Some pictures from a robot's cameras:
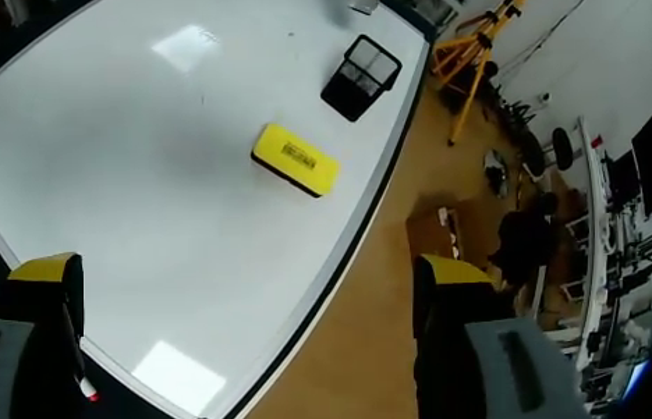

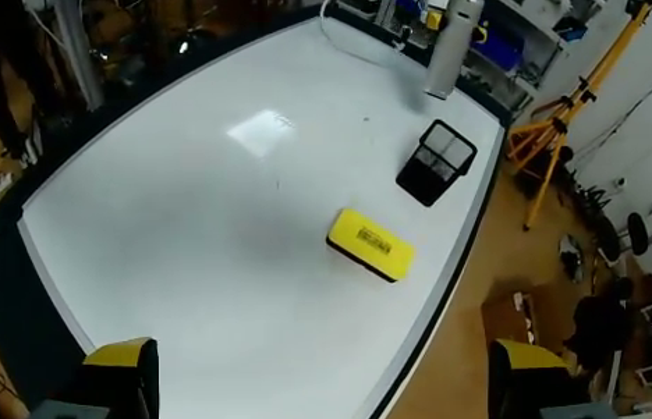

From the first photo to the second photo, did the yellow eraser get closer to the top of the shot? no
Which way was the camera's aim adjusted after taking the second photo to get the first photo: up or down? down
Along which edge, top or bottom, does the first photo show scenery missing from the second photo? bottom
